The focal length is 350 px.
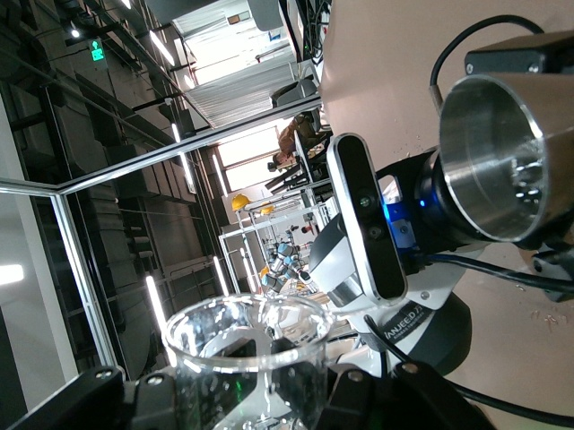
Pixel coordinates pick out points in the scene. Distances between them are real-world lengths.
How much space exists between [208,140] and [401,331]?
1.251 metres

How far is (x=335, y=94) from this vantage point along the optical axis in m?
1.077

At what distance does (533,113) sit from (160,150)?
4.580 ft

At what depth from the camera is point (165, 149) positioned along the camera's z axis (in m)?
1.375

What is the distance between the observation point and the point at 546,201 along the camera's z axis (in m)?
0.140

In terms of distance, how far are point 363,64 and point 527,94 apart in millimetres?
644

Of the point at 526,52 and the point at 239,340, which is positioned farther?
the point at 526,52

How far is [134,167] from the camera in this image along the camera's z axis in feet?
4.586

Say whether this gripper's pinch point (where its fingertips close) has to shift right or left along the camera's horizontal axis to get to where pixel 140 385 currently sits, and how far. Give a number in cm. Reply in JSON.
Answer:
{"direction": "left", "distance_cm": 3.5}

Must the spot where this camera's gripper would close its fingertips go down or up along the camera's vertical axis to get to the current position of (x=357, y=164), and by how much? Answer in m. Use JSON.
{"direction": "up", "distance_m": 0.091}

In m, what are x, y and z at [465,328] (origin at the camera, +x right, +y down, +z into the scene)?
(0.142, 0.090, 0.278)

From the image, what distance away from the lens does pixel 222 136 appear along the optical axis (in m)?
1.393

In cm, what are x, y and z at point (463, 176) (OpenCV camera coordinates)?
(9.0, -2.1, 17.9)

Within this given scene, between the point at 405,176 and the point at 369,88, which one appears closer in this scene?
the point at 405,176

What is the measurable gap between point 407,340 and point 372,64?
0.573 meters

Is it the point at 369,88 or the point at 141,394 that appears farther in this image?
the point at 369,88

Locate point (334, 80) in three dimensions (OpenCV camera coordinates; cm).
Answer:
(13.6, -41.1, 104.4)

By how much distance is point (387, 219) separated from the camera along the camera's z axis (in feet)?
0.673

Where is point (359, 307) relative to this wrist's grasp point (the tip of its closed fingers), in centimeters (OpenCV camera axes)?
(6.1, 0.5, 8.2)

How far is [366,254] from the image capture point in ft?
0.657

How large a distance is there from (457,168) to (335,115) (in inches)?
41.96

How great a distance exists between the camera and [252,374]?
0.099m

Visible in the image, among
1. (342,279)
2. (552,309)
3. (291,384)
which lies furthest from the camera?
(552,309)

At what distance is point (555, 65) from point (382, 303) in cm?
15.0

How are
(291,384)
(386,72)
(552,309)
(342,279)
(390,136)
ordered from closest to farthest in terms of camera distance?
(291,384) < (342,279) < (552,309) < (386,72) < (390,136)

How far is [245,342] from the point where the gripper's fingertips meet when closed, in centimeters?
3.4

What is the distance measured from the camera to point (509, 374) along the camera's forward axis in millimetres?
522
